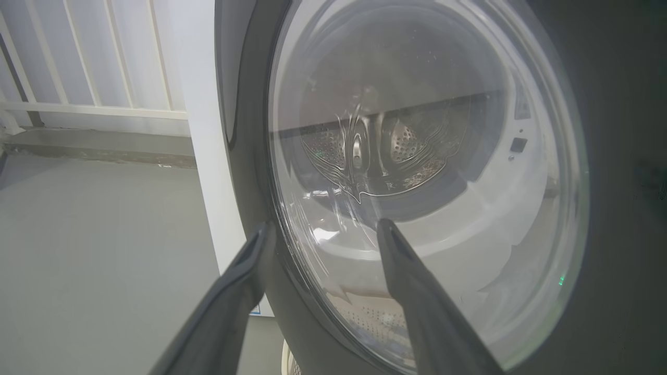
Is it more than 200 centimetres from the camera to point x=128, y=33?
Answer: no
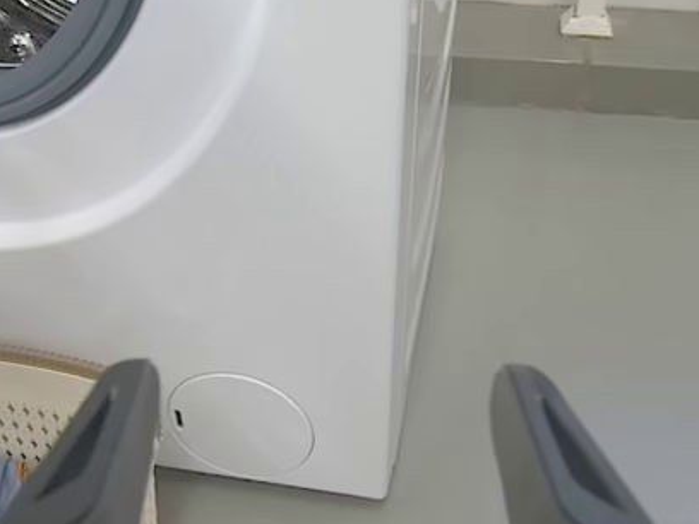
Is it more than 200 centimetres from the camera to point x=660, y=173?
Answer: no
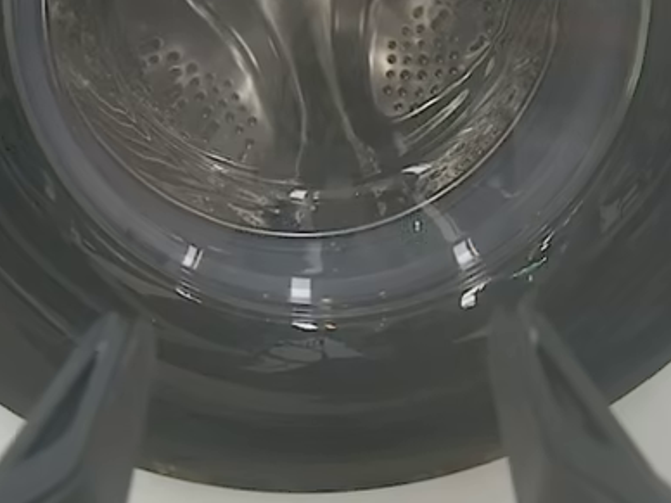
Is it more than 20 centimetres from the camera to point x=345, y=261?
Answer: yes
